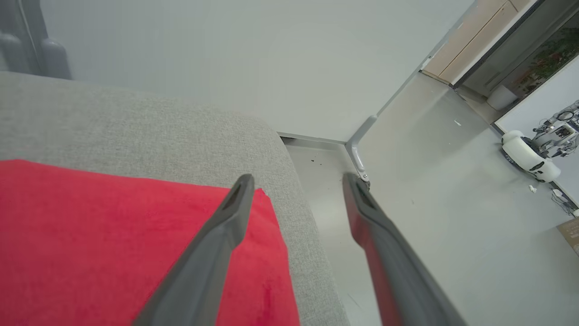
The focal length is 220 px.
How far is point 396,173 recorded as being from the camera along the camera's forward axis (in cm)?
127.7

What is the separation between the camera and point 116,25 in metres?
0.45

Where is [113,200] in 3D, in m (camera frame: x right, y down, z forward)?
(-0.126, 0.027, 0.155)

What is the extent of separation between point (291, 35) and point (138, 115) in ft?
1.48

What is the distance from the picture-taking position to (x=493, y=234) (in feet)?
4.20

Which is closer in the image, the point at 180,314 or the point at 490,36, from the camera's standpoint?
the point at 180,314

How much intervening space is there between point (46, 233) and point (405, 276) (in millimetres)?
192

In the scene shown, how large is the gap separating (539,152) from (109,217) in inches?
132.55

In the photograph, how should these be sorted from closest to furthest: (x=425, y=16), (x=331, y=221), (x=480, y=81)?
(x=425, y=16), (x=331, y=221), (x=480, y=81)

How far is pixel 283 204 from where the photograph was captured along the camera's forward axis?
0.893 feet

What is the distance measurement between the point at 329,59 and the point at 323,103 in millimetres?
158

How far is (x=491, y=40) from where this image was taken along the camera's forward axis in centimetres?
307.4

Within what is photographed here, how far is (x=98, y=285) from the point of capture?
4.90 inches

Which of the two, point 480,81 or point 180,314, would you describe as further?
point 480,81

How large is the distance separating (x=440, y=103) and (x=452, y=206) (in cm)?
184.6

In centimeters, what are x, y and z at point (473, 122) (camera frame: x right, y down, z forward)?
(226.1, -48.4, 267.7)

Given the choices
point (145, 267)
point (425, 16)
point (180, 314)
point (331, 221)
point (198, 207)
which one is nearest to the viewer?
point (180, 314)

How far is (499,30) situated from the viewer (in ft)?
9.72

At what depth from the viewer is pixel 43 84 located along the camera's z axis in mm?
229

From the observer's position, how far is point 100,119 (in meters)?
0.23

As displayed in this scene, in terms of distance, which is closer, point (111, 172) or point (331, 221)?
point (111, 172)

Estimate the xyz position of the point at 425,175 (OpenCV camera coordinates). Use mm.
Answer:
(858, 87, 1398)

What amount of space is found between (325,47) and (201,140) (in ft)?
1.62
